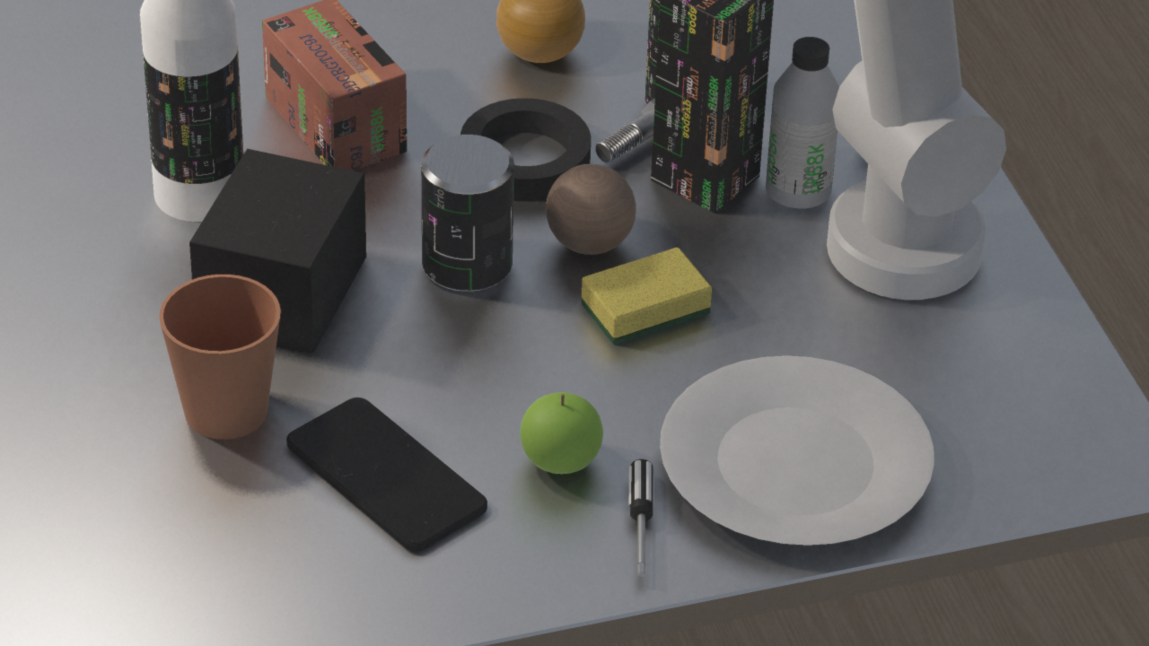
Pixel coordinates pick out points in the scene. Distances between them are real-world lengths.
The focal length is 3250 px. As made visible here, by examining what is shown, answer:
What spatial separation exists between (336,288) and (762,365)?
1.135 ft

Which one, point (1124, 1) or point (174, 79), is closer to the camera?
point (174, 79)

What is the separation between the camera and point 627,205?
8.640 ft

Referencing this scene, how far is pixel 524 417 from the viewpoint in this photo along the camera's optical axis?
2.458m

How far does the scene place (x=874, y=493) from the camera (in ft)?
8.058

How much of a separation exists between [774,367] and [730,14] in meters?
0.286

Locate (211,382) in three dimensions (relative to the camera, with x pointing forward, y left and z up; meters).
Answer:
(2.442, 0.273, -0.045)

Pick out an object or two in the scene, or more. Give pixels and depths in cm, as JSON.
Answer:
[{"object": "plate", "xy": [797, 450], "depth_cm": 249.4}, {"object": "cup", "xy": [222, 352], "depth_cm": 241.8}]

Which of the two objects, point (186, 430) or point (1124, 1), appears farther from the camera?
point (1124, 1)

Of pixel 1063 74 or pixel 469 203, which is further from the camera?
pixel 1063 74

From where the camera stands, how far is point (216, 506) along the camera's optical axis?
8.000ft

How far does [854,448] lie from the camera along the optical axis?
2.498m

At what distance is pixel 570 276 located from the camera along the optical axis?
264.8 cm

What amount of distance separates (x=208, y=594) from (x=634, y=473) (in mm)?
334

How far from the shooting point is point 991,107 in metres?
3.957

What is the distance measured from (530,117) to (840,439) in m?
0.451

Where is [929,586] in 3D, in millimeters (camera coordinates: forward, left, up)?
(3344, -365, -271)

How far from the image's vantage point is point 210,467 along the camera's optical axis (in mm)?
2470
